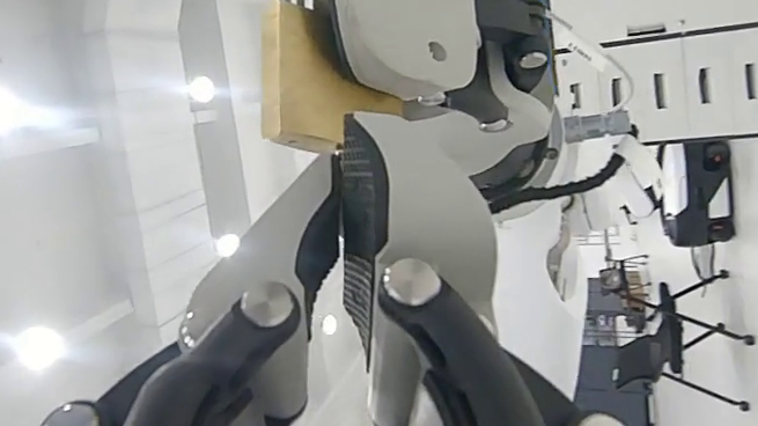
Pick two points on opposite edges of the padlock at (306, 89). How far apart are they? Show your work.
True size ≈ 3.0 cm
Edge pixels: (264, 137), (331, 63)
Apparent size = √((331 − 264)² + (137 − 63)²) = 100 px
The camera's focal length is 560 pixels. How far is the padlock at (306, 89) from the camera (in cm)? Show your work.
Distance = focal length × true size / apparent size = 560 × 3.0 / 100 = 16.8 cm
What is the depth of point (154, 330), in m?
4.041
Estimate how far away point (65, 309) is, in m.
3.587
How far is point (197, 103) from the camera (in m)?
4.763
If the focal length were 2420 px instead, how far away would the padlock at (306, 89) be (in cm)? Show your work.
Distance = focal length × true size / apparent size = 2420 × 3.0 / 100 = 72.6 cm
